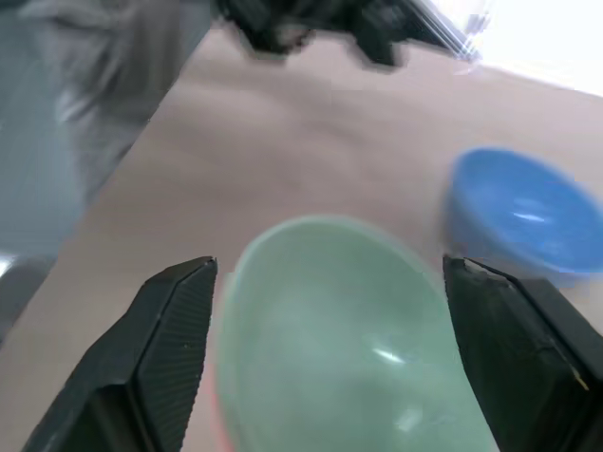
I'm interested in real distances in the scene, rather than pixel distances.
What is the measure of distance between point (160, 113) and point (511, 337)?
0.35 meters

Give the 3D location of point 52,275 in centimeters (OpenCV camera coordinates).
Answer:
(-15.1, 3.0, 22.3)

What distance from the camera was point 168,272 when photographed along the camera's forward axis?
0.08 m

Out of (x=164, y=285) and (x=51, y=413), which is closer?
(x=51, y=413)

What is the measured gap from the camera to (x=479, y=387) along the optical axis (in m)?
0.08

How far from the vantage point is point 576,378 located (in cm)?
5.7

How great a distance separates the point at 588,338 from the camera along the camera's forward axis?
0.200 ft

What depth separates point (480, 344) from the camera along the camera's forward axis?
8.0cm

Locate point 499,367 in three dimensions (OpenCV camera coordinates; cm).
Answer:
(3.8, 2.7, 7.2)

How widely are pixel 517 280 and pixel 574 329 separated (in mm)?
14

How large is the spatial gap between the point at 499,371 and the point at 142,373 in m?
0.07

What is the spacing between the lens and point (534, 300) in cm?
6.8

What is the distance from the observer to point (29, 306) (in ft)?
0.68

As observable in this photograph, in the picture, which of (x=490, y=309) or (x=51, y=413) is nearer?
(x=51, y=413)

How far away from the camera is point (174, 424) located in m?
0.07

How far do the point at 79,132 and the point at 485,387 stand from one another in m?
0.99

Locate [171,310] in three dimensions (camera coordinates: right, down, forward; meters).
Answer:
(-0.024, 0.016, 0.069)

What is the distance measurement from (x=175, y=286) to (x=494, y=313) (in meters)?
0.06

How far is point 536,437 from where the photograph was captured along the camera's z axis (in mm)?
64
